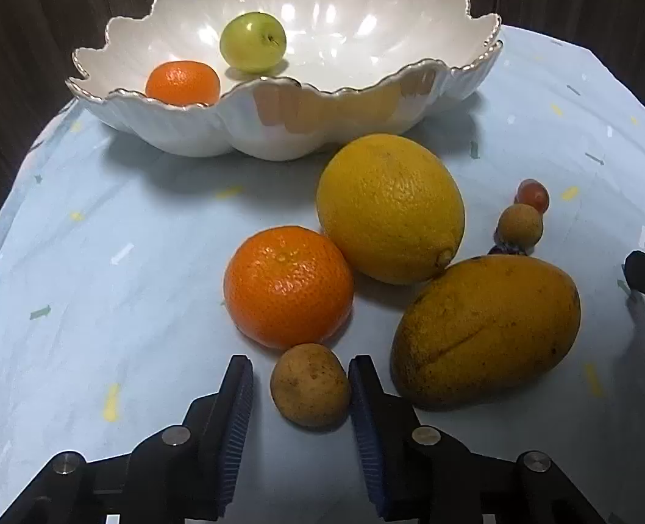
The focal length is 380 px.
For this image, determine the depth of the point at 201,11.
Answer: 27.3 centimetres
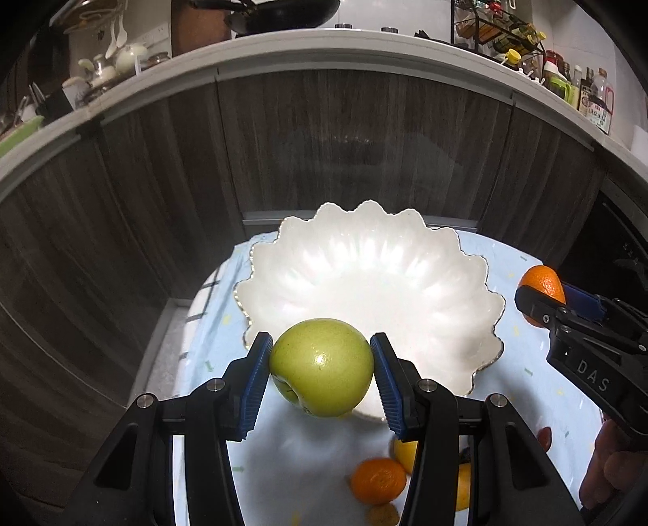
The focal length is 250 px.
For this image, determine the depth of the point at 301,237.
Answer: 31.9 centimetres
